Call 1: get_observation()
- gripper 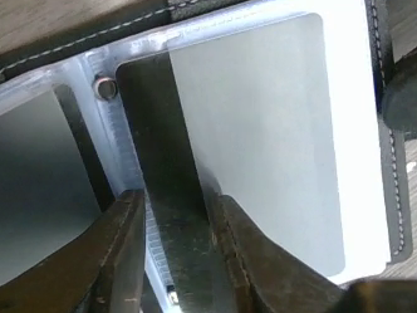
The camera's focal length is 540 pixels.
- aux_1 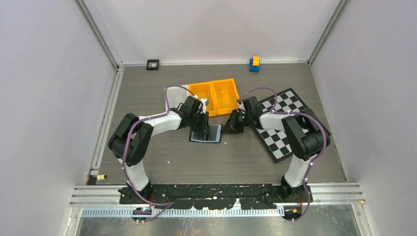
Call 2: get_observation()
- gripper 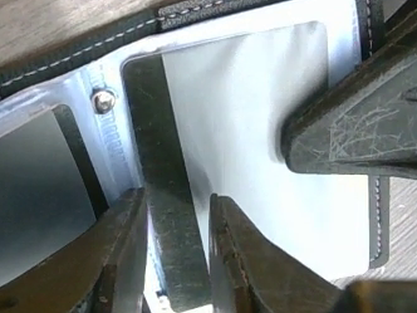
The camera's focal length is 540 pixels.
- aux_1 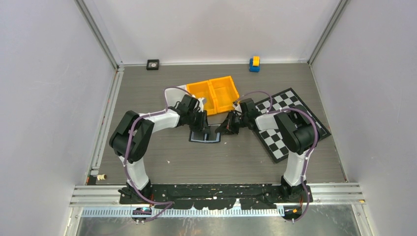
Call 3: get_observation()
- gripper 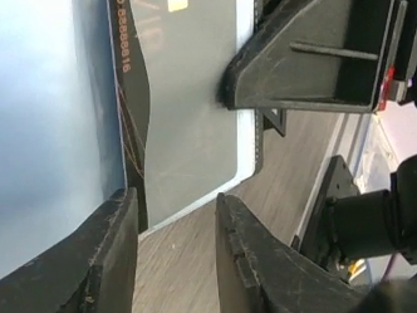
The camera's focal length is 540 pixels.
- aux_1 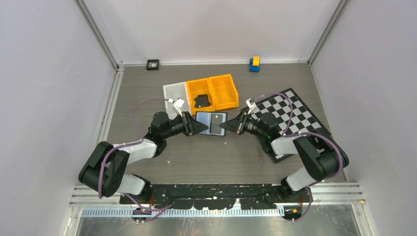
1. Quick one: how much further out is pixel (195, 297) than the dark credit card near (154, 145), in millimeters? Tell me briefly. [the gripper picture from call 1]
That's about 25 mm.
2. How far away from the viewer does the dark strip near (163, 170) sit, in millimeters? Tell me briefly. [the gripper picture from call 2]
It's about 149 mm away.
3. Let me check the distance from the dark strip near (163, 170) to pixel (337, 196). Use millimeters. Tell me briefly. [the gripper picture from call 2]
About 59 mm, straight-line.
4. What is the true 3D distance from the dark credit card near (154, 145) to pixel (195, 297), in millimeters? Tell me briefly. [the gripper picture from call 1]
Somewhere around 53 mm.
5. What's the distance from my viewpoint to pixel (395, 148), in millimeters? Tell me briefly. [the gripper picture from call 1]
I'd estimate 165 mm.
